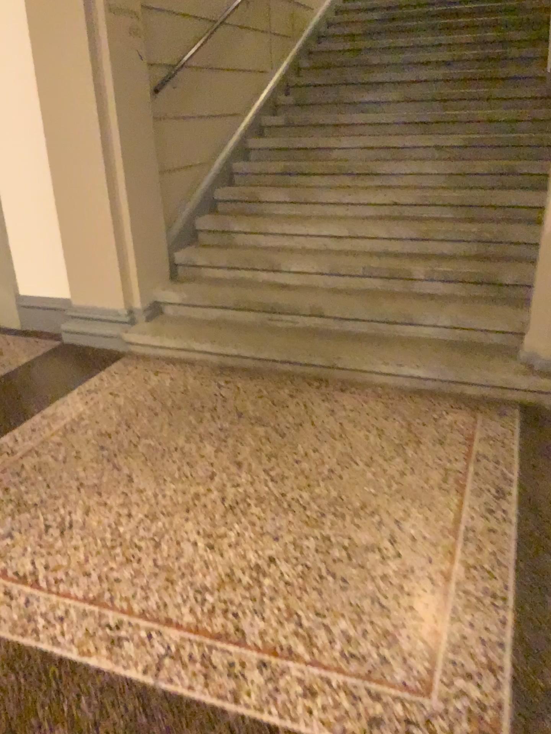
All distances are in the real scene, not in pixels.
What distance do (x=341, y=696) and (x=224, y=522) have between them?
79 cm

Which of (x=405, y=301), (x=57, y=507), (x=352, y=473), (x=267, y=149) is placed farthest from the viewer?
(x=267, y=149)

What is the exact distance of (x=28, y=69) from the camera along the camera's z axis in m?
3.40

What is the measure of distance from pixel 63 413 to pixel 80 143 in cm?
149

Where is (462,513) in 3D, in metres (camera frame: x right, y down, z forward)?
(0.66, 0.55, 2.17)

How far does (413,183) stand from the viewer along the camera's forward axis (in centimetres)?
415

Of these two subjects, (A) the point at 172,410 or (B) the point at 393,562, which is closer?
(B) the point at 393,562

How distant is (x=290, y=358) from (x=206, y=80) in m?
2.20

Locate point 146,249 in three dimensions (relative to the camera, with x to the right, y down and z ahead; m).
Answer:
(-0.77, -0.66, 3.69)

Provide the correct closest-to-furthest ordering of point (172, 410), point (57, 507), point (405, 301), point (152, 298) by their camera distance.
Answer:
point (57, 507)
point (172, 410)
point (405, 301)
point (152, 298)

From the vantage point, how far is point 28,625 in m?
1.77

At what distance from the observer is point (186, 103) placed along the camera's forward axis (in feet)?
13.1

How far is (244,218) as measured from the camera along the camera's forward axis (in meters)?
4.27

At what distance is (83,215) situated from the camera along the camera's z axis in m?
3.51

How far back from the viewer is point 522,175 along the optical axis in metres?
4.10

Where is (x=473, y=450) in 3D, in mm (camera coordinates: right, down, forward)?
(829, 380, 2551)

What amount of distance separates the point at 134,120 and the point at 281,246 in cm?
117

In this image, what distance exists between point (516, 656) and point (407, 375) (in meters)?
1.60

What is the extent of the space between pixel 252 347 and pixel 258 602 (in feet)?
5.71

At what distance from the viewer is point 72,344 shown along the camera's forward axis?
3820 millimetres

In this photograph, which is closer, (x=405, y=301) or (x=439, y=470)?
(x=439, y=470)

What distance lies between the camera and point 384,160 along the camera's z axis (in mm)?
4414

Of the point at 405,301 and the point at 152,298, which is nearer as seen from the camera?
the point at 405,301
